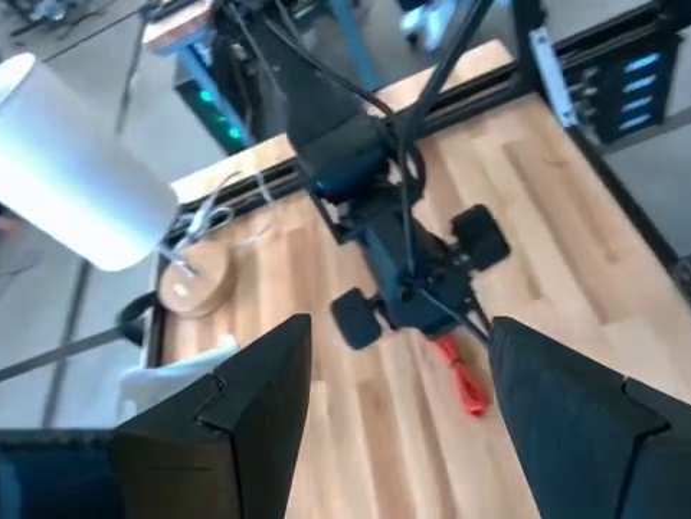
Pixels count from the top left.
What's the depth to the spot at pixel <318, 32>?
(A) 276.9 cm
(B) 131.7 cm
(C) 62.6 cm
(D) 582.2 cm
(A) 276.9 cm
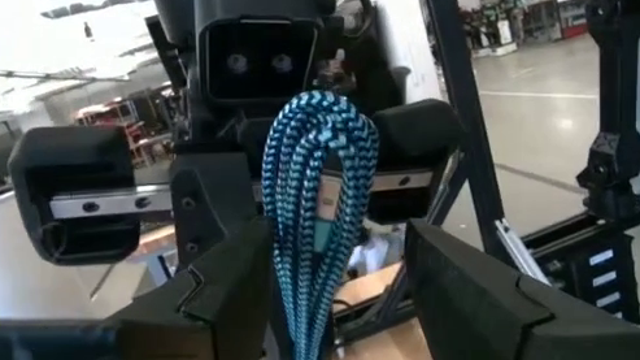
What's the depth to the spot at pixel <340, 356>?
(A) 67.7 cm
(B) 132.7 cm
(A) 67.7 cm
